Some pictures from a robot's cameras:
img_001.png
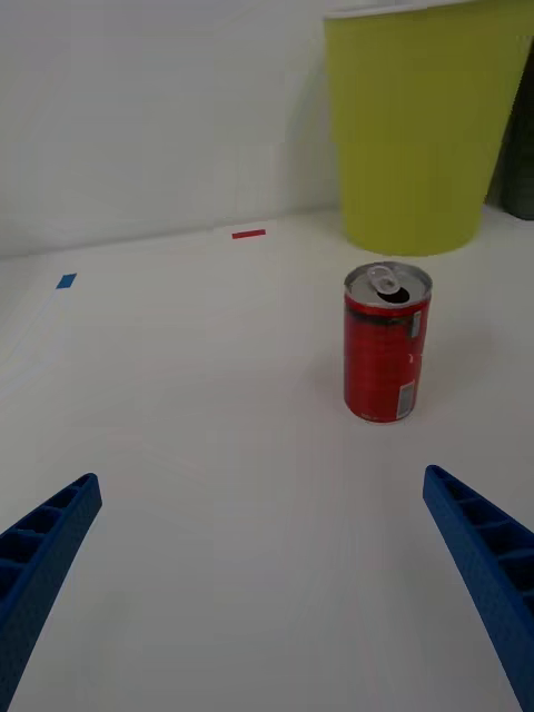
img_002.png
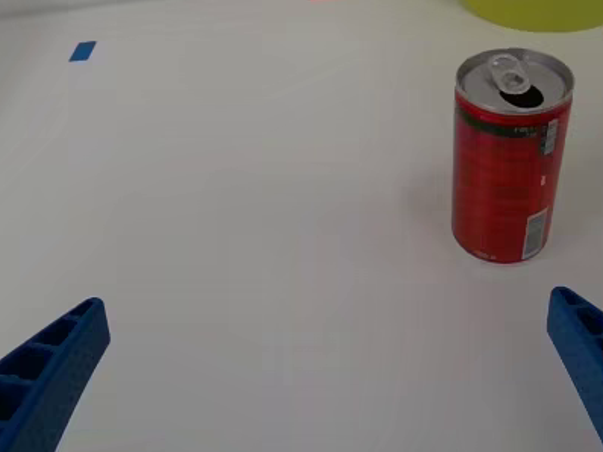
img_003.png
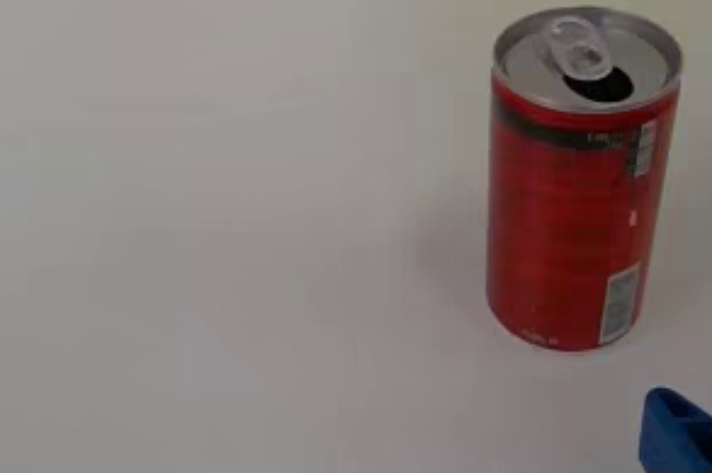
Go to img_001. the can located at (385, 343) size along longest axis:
11 centimetres
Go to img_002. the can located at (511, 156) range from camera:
27 centimetres
